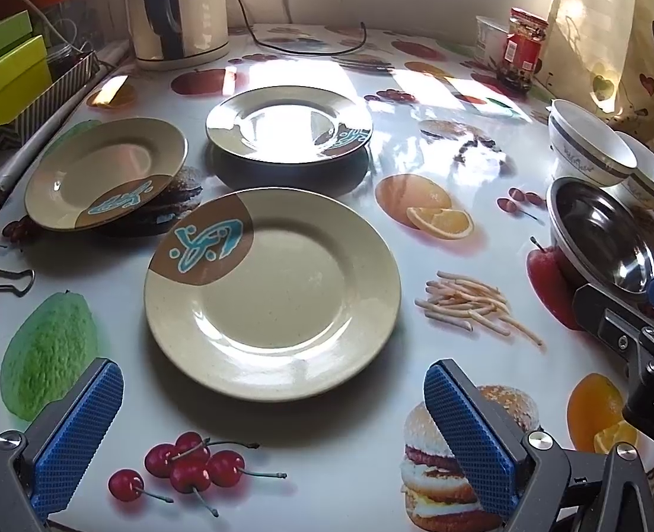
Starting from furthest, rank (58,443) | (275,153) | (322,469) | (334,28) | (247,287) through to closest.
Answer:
(334,28), (275,153), (247,287), (322,469), (58,443)

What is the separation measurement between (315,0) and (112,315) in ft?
2.145

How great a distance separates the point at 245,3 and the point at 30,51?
40.4 centimetres

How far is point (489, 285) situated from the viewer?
232 millimetres

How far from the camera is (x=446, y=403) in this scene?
0.098 m

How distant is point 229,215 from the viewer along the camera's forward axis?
23.3cm

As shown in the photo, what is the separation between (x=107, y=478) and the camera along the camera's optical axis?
0.433 ft

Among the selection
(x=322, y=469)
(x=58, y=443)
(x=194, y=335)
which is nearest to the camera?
(x=58, y=443)

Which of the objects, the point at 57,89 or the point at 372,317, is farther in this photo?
the point at 57,89

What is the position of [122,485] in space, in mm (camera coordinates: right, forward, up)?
(-93, 131, -108)

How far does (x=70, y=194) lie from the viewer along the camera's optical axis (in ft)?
0.774

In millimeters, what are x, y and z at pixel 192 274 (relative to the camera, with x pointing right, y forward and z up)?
(-79, 206, -5)

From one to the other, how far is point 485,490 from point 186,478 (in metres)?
0.133

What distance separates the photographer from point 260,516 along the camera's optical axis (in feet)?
0.446

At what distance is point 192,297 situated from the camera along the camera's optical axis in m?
0.198

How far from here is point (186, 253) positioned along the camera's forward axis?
211mm

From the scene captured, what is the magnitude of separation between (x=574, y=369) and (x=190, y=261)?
0.261 m

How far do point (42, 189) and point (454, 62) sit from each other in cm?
61.2

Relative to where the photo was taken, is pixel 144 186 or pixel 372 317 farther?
pixel 144 186

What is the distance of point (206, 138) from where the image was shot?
0.998ft

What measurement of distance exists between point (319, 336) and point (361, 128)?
193 mm

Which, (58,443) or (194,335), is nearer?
(58,443)

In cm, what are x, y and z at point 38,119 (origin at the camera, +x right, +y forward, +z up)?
(-34.1, 31.2, 18.1)
